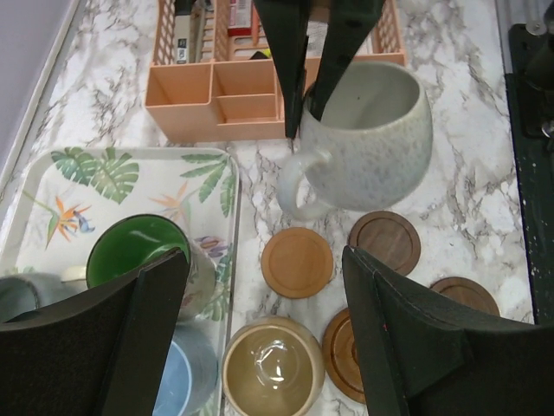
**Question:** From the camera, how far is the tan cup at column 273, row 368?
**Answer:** 38.7 cm

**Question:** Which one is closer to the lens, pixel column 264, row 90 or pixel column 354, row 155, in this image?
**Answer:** pixel column 354, row 155

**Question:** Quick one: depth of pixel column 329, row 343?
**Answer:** 39.0 cm

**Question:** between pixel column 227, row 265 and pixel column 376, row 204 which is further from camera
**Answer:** pixel column 227, row 265

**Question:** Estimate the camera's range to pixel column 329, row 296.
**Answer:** 41.6 cm

